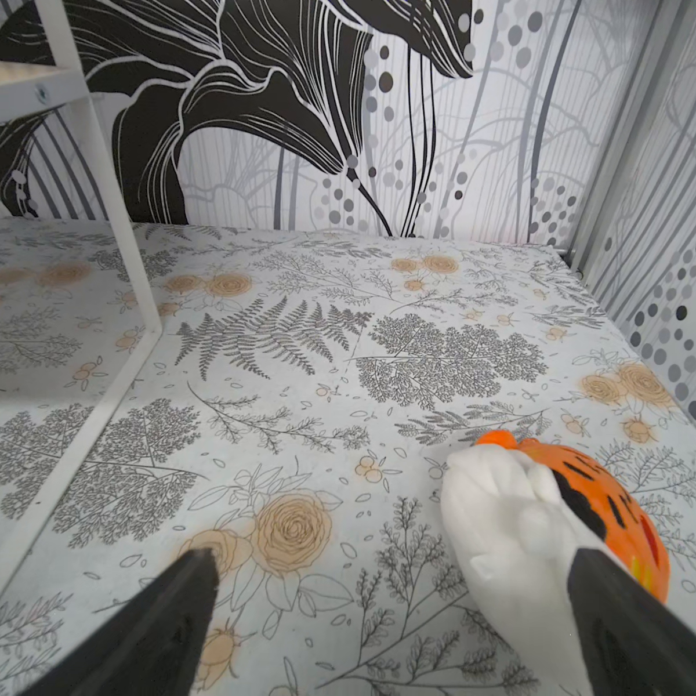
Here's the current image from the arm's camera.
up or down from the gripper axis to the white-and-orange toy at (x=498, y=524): down
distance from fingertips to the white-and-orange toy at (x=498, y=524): 6.8 centimeters
